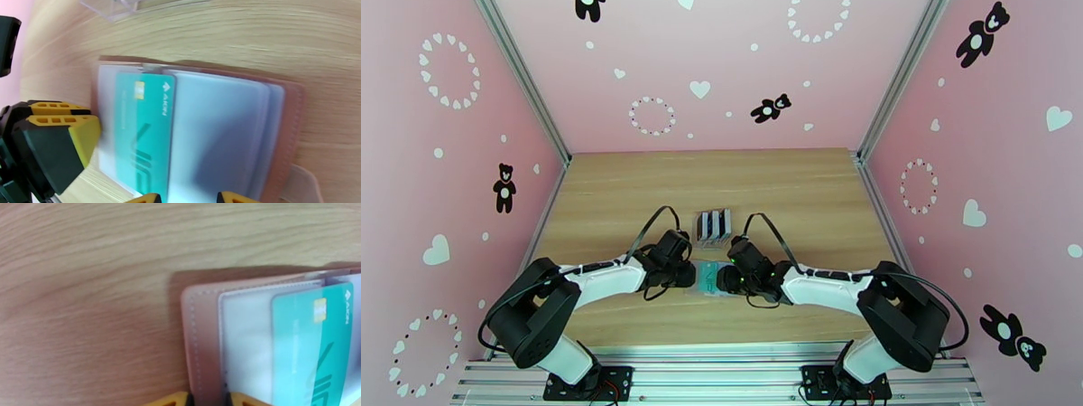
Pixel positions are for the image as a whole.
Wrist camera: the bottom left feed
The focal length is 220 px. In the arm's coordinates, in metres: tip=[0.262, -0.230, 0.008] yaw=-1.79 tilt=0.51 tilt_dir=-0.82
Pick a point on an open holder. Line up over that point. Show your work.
Open holder: at (192, 337)
Where the gripper would land: (210, 399)
Gap right in the image ≈ -0.007 m
Gap up in the image ≈ 0.031 m
Image right, in the arm's axes = (cos(yaw), sin(yaw)) = (cos(-1.79), sin(-1.79)) = (-0.217, -0.976)
Image up, in the arm's axes = (-sin(yaw), cos(yaw)) = (0.976, -0.217)
Move = gap right × image right + gap up × image up = -0.007 × (-0.217, -0.976) + 0.031 × (0.976, -0.217) = (0.032, 0.000) m
Target = tip + move = (0.262, -0.230) + (0.032, 0.000) = (0.294, -0.230) m
Distance to move = √(0.032² + 0.000²) = 0.032 m
Lined up before moving (within 0.02 m)? 0.032 ≥ 0.02, so no
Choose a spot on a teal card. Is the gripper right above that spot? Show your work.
Teal card: at (310, 347)
Where the gripper would land: (210, 399)
Gap right in the image ≈ 0.050 m
Gap up in the image ≈ 0.020 m
Image right, in the arm's axes = (cos(yaw), sin(yaw)) = (cos(-1.79), sin(-1.79)) = (-0.217, -0.976)
Image up, in the arm's axes = (-sin(yaw), cos(yaw)) = (0.976, -0.217)
Move = gap right × image right + gap up × image up = 0.050 × (-0.217, -0.976) + 0.020 × (0.976, -0.217) = (0.009, -0.053) m
Target = tip + move = (0.262, -0.230) + (0.009, -0.053) = (0.271, -0.283) m
Distance to move = √(0.009² + (-0.053)²) = 0.054 m
Lined up (within 0.02 m)? 0.054 ≥ 0.02, so no
